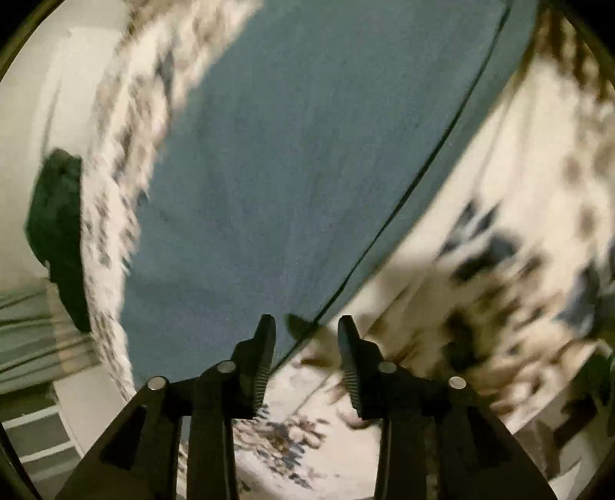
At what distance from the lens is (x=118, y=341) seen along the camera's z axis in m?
0.31

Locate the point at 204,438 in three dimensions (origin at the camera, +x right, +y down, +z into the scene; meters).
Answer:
(-0.026, 0.046, 0.044)

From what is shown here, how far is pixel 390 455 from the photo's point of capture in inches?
1.56

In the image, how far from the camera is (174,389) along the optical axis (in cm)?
6.5

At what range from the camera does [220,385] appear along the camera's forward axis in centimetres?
6.6

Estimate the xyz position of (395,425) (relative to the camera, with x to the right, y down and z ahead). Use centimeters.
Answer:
(2.4, 4.4, 4.9)

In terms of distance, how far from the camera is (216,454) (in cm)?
3.9

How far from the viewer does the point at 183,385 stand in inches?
2.62

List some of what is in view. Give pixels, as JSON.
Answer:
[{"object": "pants", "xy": [292, 162]}]

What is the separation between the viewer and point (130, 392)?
14.73 inches

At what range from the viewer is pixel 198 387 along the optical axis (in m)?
0.06
